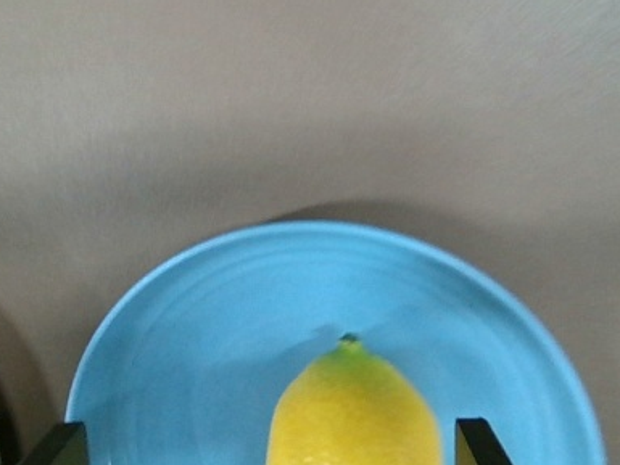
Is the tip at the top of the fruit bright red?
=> No, it's green.
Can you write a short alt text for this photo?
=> A yellow lemon-like fruit with a green tip sits on a round blue plate on a grayish-brown surface.
How far is it from pixel (318, 8) over to the blue plate at (182, 361)? Answer in a sentence.
=> It comes to 14.6 centimeters.
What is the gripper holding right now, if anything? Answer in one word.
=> Nothing
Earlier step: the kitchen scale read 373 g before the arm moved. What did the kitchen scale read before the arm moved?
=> The kitchen scale read 373 g.
Estimate, in the real 3D scene, the distance from pixel (401, 44) to pixel (12, 264). Tell me briefly.
=> Looks like 18.6 centimeters.
Tell me if the blue plate at (182, 361) is nearer to the camera than 10 centimeters. (yes/no)
=> no
